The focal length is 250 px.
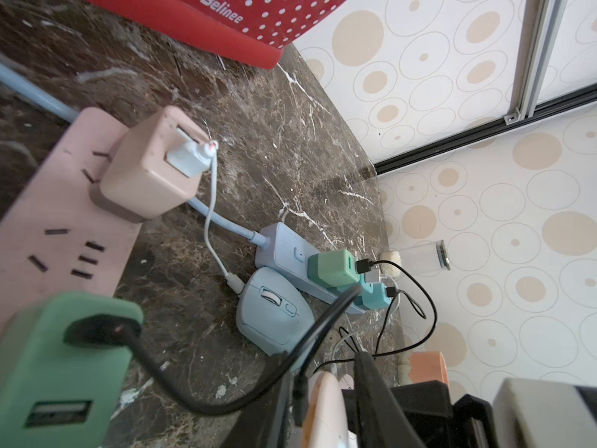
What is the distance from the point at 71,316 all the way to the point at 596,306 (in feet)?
2.84

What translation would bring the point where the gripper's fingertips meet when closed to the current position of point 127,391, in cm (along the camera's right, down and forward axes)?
(-10.2, 3.6, 5.1)

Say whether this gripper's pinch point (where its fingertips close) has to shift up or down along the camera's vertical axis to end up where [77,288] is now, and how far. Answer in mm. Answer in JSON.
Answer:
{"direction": "up", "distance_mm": 24}

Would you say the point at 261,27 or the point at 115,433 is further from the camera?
the point at 261,27

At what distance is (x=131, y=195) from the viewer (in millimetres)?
120

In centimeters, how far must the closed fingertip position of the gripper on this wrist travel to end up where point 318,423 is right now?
2.8

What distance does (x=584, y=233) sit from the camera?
546mm

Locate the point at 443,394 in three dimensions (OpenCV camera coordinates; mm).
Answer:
(88, 96, 143)

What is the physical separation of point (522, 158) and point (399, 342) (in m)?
0.59

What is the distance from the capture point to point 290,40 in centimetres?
29.3

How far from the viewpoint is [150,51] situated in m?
0.21

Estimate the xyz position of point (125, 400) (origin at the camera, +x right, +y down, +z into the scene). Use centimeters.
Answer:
(-9.3, 8.9, 14.4)

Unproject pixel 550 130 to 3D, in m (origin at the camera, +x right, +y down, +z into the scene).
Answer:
(0.694, -0.241, 0.632)

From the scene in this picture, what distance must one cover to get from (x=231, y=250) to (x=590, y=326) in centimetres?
78.9

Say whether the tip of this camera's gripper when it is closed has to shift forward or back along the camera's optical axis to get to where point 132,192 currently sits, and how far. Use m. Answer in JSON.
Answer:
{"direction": "forward", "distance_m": 0.023}

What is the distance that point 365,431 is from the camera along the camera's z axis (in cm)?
7.4

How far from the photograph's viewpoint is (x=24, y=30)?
5.76 inches

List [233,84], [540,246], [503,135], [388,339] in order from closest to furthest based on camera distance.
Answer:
1. [233,84]
2. [388,339]
3. [540,246]
4. [503,135]

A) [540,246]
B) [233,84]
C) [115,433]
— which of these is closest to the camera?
[115,433]

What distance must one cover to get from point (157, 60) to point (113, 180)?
5.69 inches

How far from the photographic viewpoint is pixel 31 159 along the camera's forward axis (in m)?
0.14

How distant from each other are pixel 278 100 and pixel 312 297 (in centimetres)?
26.1

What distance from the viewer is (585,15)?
443mm

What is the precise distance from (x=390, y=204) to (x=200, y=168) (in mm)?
815

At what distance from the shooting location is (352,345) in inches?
15.41

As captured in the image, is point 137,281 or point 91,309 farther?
point 137,281

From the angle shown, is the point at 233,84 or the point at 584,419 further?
the point at 233,84
